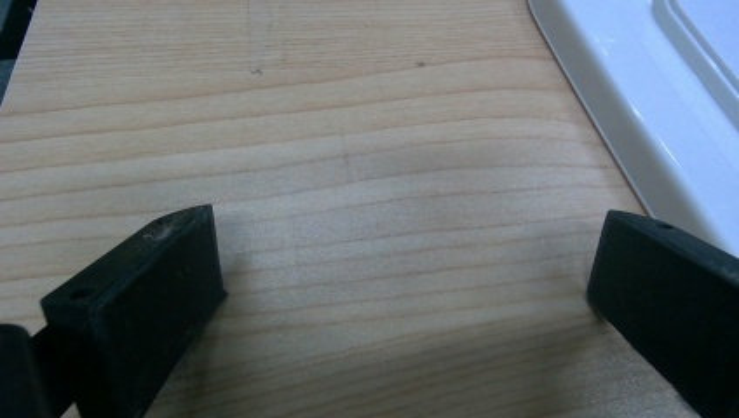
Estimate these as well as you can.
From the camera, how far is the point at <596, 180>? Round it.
0.11 m.

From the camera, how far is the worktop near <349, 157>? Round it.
0.11 m.

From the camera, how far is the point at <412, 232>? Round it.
0.10 m.

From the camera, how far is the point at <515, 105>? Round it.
0.12 m.

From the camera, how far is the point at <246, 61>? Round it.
0.13 m.

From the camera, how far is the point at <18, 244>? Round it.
0.10 m.

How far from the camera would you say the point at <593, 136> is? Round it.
0.12 m.

